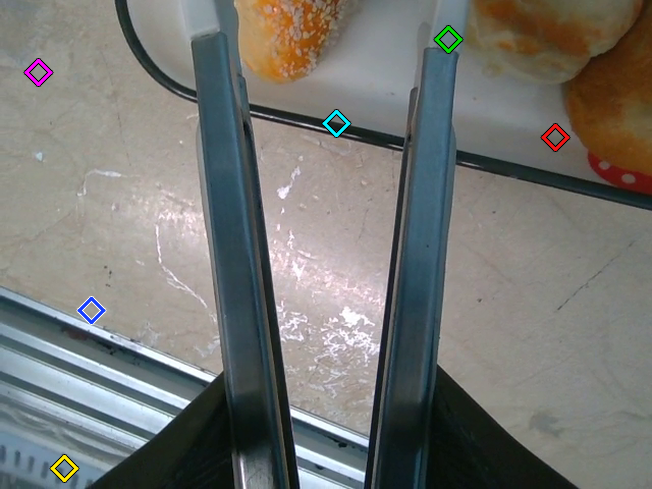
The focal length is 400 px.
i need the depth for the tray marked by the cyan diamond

7.2 in

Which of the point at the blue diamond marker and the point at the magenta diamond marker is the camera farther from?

the point at the blue diamond marker

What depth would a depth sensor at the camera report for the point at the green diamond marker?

3.3 in

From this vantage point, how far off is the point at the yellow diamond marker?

11.5 in

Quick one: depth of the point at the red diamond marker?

7.4 in

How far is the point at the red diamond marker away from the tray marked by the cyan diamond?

4.1 in

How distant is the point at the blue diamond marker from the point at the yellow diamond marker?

5.5 in

